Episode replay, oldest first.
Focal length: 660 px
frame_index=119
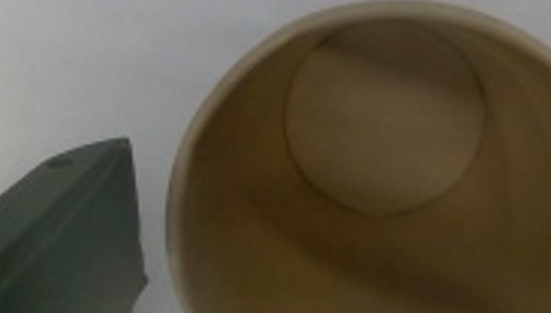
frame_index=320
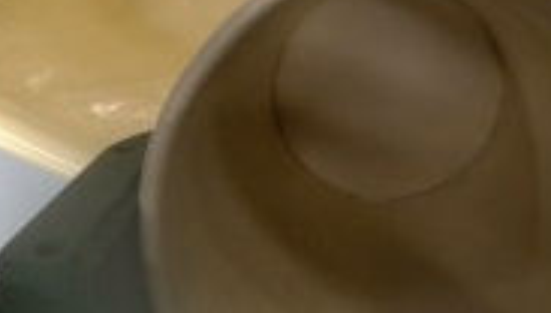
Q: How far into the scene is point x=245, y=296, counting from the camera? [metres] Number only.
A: 0.09
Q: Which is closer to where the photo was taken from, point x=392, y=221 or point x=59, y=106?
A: point x=392, y=221
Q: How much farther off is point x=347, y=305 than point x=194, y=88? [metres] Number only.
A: 0.04
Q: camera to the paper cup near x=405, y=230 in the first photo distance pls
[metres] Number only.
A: 0.17
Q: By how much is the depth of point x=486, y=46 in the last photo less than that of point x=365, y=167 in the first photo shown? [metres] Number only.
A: 0.04
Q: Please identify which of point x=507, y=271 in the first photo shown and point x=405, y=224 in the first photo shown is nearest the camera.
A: point x=507, y=271 in the first photo shown
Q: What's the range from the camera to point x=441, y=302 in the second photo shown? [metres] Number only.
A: 0.11
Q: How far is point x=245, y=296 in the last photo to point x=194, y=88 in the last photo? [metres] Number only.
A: 0.04
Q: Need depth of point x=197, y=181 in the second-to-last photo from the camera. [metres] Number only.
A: 0.09
